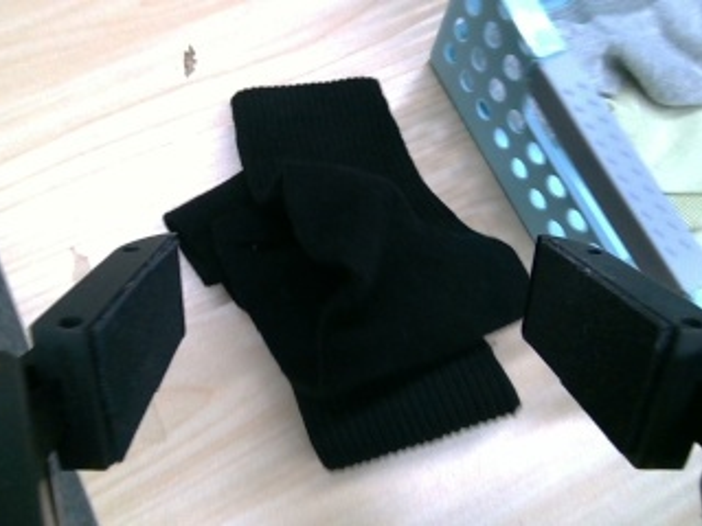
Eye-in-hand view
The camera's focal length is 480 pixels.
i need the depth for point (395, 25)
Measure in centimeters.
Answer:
Its depth is about 24 centimeters.
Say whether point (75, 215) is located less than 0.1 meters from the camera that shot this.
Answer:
no
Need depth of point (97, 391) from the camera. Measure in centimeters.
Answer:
Approximately 7 centimeters.
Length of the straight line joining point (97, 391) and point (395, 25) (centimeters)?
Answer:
Best guess: 23 centimeters.
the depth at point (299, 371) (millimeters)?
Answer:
166 millimeters.
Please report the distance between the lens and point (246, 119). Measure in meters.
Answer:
0.21 meters, roughly.
